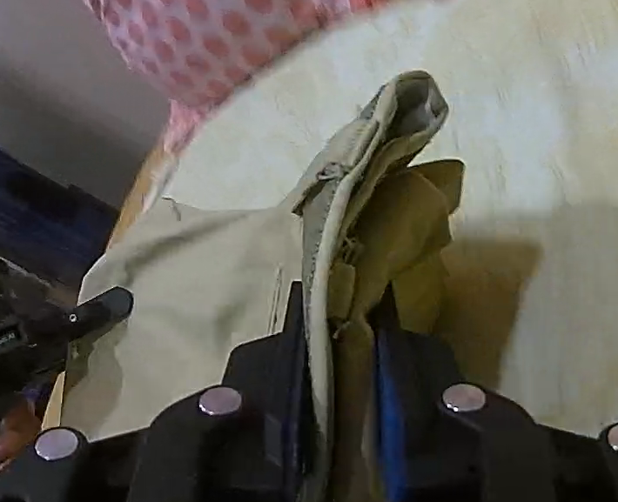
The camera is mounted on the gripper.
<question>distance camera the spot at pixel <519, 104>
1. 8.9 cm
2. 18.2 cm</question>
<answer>2.</answer>
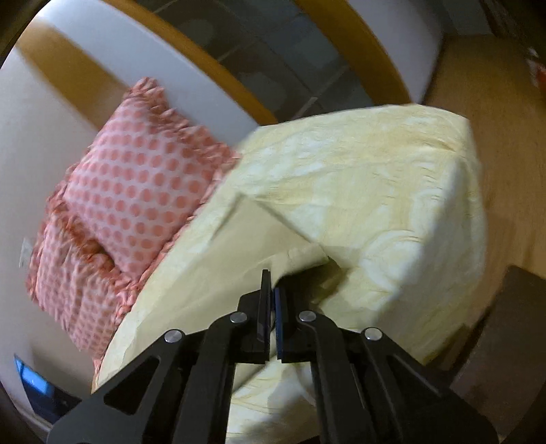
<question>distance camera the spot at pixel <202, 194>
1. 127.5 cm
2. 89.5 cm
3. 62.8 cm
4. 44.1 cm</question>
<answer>4.</answer>
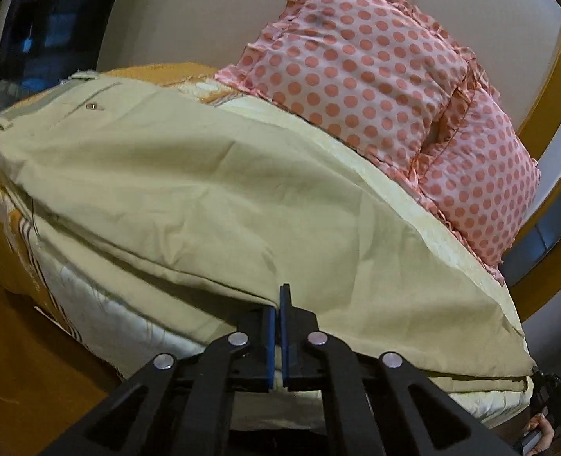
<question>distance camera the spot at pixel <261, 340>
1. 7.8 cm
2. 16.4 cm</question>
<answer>1.</answer>
